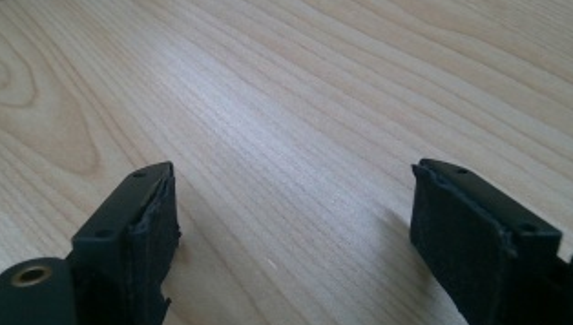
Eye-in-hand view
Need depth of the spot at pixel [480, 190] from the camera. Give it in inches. 3.0 inches.
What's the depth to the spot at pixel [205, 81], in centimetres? 13.5 centimetres.
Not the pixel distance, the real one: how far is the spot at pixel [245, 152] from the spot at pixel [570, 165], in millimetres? 100 millimetres.
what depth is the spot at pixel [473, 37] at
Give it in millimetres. 152 millimetres.
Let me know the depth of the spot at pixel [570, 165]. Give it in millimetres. 126 millimetres.
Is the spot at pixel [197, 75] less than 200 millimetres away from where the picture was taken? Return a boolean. True
